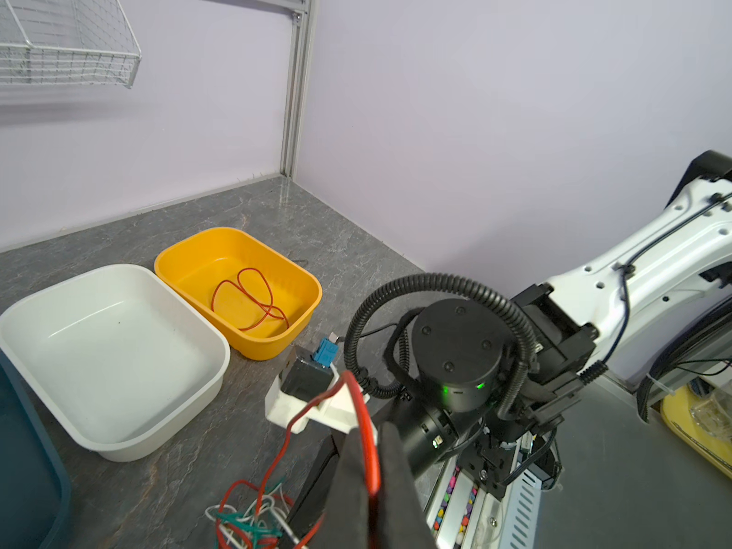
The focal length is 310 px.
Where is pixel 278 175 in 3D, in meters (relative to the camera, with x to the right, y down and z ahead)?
(-0.254, -0.272, 0.898)

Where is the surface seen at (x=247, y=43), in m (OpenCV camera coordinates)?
(-0.260, -0.473, 0.667)

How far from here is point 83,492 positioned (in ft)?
1.038

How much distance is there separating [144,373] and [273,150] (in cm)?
65.9

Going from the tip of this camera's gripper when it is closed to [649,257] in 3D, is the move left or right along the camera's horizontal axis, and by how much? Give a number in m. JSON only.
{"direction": "right", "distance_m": 0.242}

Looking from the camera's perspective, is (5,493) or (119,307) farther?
(119,307)

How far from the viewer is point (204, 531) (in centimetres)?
32.1

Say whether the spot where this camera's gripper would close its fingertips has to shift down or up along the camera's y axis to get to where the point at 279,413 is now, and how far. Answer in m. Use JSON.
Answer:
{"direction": "down", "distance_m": 0.037}

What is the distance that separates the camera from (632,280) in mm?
259

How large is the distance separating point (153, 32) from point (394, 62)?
1.493 feet

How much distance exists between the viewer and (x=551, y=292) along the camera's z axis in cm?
27.5

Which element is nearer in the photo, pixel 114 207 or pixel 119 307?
pixel 119 307

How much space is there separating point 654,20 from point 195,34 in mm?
764

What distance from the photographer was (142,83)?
21.75 inches

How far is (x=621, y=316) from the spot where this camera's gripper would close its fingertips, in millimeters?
268

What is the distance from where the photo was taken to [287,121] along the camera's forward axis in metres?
0.858

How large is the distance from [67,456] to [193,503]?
0.467ft

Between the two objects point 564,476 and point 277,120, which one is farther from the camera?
point 277,120

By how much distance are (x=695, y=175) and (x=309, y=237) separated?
2.033ft

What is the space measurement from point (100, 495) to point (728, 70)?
93.0cm

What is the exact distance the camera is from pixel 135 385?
397 mm

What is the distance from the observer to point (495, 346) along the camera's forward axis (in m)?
0.194

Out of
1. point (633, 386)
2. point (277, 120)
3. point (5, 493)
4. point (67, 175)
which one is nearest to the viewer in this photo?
point (5, 493)

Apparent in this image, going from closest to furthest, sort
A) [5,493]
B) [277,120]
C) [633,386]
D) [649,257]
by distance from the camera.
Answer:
[649,257] < [5,493] < [633,386] < [277,120]

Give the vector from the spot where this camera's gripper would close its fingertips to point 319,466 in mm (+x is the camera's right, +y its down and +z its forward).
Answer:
(-37, 97, 159)

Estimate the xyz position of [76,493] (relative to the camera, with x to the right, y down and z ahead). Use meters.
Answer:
(-0.294, 0.207, 0.314)

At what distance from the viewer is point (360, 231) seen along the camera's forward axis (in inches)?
31.50
